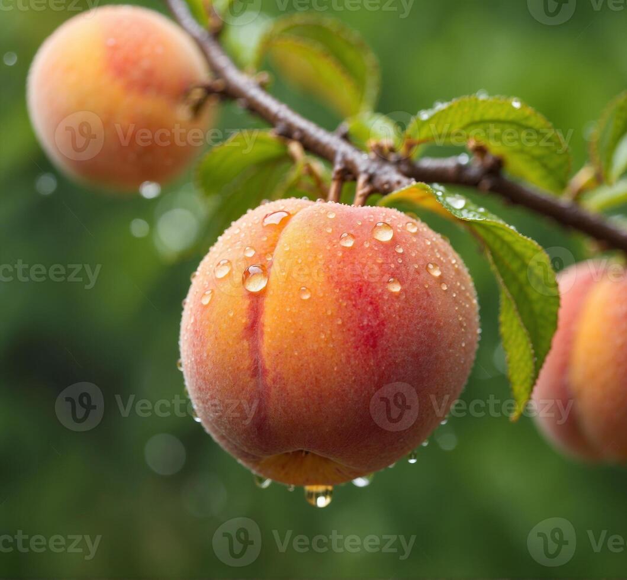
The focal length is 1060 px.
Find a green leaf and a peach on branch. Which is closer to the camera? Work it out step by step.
Green leaf: at (512, 281), depth ~ 28.7 cm
Peach on branch: at (326, 339), depth ~ 25.5 cm
Compare the depths: 25.5 < 28.7
Answer: peach on branch
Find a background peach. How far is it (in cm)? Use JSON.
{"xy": [117, 97], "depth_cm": 36.3}
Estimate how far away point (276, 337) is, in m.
0.256
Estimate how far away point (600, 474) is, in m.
0.527
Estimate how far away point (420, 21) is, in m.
0.526
